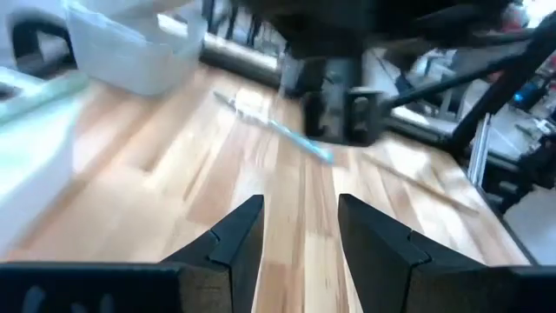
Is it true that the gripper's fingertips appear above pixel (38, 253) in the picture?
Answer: Yes.
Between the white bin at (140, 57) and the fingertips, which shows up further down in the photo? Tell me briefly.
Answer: In the photo, the fingertips appear further down.
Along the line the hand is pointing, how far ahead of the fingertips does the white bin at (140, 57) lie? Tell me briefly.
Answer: About 300 mm along the axis.
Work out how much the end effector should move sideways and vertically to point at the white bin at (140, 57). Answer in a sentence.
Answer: Move 198 mm left and 55 mm up to align with the white bin at (140, 57).
